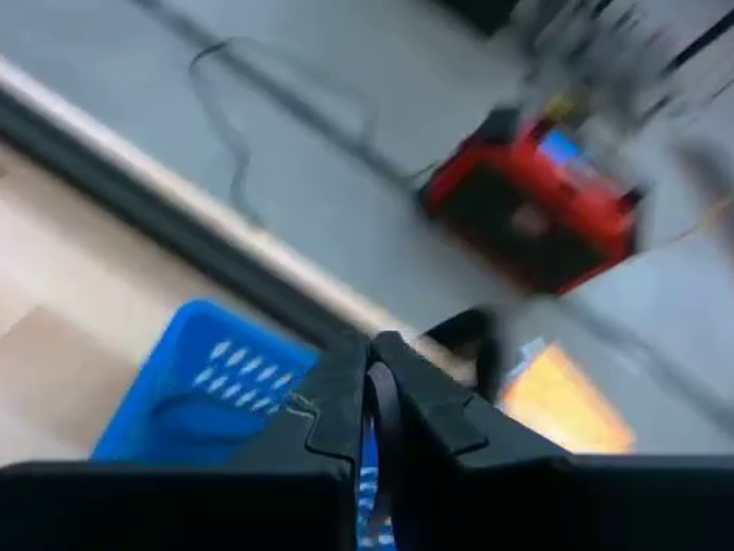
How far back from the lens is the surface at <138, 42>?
about 4.6 ft
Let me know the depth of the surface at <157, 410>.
about 0.7 ft
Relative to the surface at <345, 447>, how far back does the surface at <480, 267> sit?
about 5.0 ft
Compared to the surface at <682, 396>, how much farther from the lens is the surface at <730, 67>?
about 4.7 ft
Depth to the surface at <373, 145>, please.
about 5.4 ft
